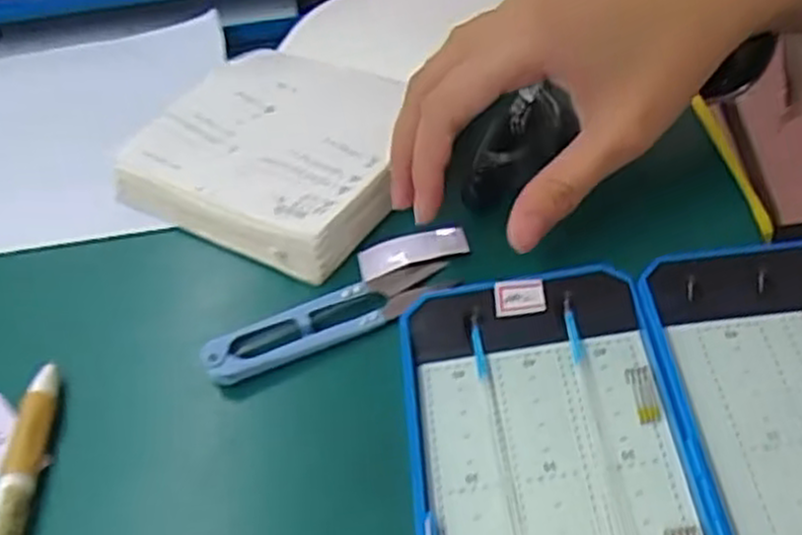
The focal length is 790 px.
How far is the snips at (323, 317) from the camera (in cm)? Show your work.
Edge pixels: (201, 362), (447, 264)
True size ≈ 10.5 cm
Size in the image = √((447 - 201)² + (362 - 264)²) = 265 px
Distance = focal length · true size / size in the image = 790 · 10.5 / 265 = 31.3 cm
